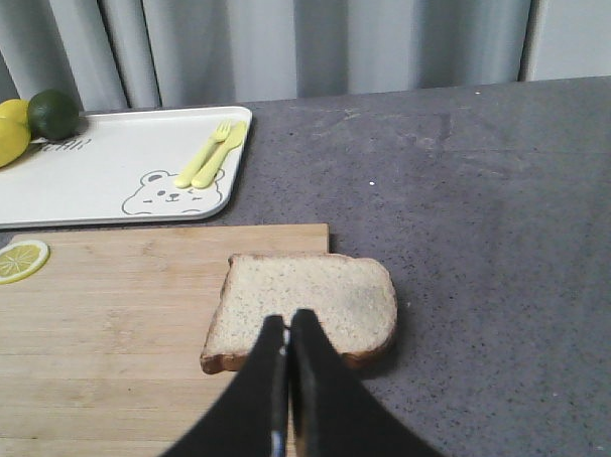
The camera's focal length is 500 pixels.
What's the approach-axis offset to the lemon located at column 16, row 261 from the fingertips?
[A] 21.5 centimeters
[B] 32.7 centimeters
B

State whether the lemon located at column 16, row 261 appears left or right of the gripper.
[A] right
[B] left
B

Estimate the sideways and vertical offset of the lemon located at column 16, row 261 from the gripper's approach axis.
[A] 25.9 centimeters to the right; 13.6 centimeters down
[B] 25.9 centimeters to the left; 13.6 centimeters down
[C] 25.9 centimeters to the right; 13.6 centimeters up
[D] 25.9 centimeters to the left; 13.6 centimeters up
B

